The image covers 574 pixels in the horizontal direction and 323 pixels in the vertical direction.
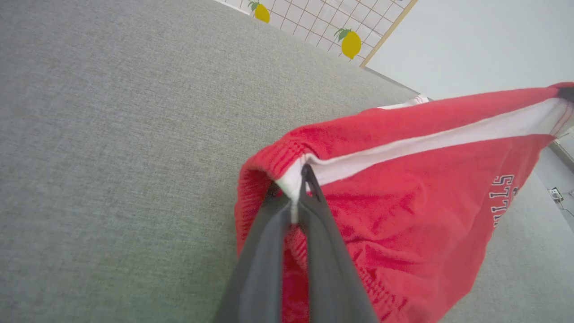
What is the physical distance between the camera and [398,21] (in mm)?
729

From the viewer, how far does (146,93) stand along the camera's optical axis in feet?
0.50

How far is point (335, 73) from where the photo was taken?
0.960ft

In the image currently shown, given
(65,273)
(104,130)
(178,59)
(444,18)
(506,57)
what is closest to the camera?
(65,273)

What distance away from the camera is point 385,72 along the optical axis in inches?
42.36

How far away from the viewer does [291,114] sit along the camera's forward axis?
0.662 feet

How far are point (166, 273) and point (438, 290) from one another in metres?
0.19

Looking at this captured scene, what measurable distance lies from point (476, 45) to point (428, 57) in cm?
20.3

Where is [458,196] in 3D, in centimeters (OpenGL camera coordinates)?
(14.9, -3.7, -18.3)

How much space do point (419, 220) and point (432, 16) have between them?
3.436 ft

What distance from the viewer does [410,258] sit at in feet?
0.51

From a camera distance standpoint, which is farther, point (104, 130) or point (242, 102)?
point (242, 102)

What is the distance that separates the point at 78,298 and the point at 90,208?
1.59 inches

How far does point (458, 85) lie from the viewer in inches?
43.81

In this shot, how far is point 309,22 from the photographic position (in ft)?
2.46

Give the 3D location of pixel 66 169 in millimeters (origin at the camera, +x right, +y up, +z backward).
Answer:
(-116, -9, -111)

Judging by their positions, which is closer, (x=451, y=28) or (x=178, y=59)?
(x=178, y=59)
